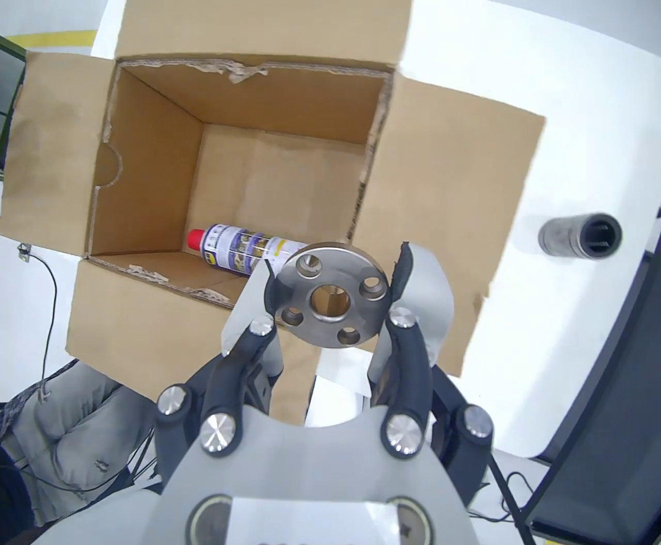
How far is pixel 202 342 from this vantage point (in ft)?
0.781

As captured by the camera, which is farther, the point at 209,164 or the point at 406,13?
the point at 209,164

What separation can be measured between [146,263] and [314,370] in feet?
0.793

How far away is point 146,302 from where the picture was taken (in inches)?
9.93

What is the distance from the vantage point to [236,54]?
0.213 meters

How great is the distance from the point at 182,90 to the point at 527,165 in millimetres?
375

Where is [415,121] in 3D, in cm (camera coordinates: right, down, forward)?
(7.3, -11.5, 19.0)

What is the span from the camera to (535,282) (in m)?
0.316

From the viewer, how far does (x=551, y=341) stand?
1.045ft

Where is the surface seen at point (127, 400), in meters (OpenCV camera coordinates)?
(-0.549, 0.381, 0.656)

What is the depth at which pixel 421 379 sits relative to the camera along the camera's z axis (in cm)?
6.7

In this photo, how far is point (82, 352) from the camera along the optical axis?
0.269 metres

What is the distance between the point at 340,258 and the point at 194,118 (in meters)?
0.406

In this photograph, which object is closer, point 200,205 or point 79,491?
point 200,205

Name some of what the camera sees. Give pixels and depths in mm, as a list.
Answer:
- round metal flange (330,309): 113 mm
- dark metal cylinder (580,235): 242 mm

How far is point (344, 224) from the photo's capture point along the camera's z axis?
1.177 feet

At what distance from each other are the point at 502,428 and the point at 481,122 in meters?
0.413

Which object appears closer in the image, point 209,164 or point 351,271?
point 351,271
